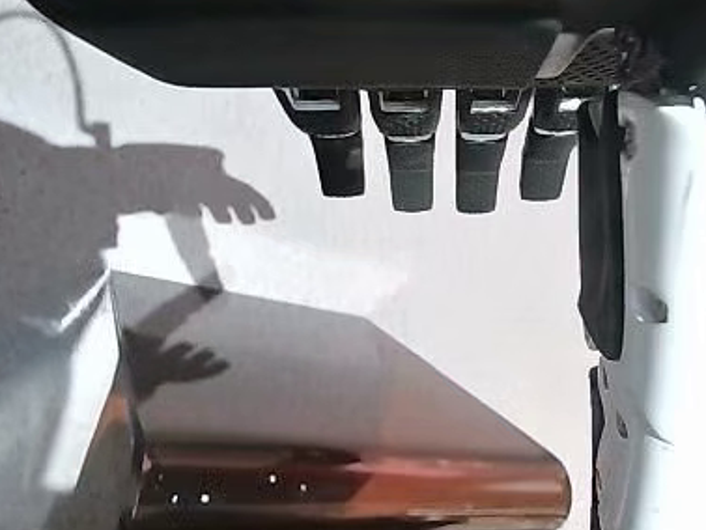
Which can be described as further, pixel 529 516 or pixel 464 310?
pixel 464 310

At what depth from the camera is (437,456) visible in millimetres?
400

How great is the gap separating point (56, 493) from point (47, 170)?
0.320 meters

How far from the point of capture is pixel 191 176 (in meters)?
0.687

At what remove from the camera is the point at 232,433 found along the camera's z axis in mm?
358

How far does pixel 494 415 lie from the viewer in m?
0.517

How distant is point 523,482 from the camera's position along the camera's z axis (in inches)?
16.34

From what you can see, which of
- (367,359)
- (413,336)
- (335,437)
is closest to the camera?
(335,437)

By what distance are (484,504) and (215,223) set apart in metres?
0.435

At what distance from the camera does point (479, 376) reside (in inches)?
33.90

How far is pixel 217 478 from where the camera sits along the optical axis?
0.330 m

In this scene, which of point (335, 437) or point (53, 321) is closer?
point (335, 437)

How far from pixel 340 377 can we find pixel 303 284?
0.250 metres

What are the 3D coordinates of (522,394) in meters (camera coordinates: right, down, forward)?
(0.251, 0.198, 0.897)

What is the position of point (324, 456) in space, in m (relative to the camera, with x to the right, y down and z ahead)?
(-0.017, 0.112, 0.364)

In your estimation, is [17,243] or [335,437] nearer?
[335,437]

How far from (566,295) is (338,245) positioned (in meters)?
0.387

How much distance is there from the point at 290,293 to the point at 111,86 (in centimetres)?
28.4

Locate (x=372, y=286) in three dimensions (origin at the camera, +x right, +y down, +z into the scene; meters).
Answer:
(0.023, 0.029, 0.782)

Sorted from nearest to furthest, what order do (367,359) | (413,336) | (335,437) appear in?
(335,437), (367,359), (413,336)

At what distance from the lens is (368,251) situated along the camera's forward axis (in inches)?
30.55

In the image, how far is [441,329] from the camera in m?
0.828

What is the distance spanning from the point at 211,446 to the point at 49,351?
0.380 meters
